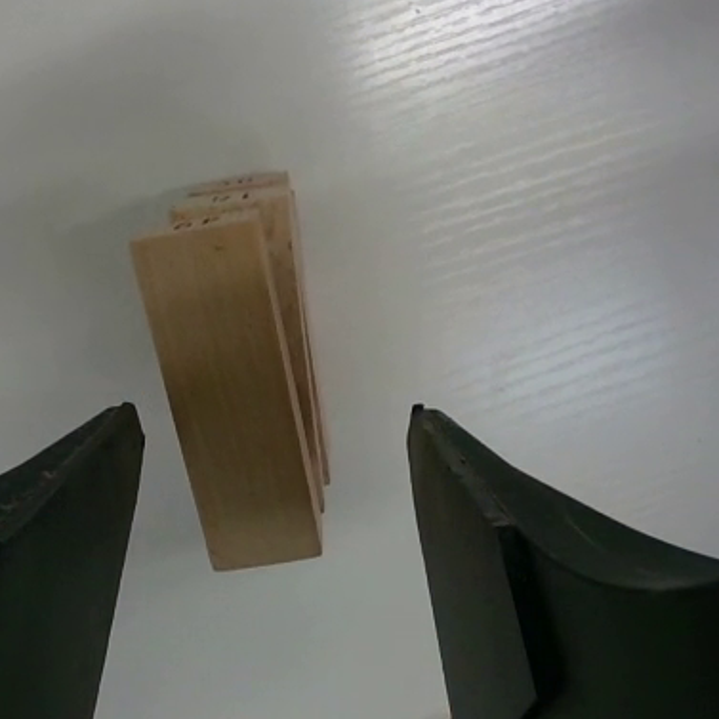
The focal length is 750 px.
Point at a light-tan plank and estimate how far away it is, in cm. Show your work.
Location: (203, 271)
Edges: (170, 405), (292, 380)
Apparent size = sqrt((292 - 170)**2 + (405 - 380)**2) = 125 px
Real size ~ 2.5 cm
Depth = focal length * real size / apparent size = 750 * 2.5 / 125 = 15.0 cm
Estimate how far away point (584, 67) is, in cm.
19.5
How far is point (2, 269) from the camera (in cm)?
21.3
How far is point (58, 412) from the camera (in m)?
0.23
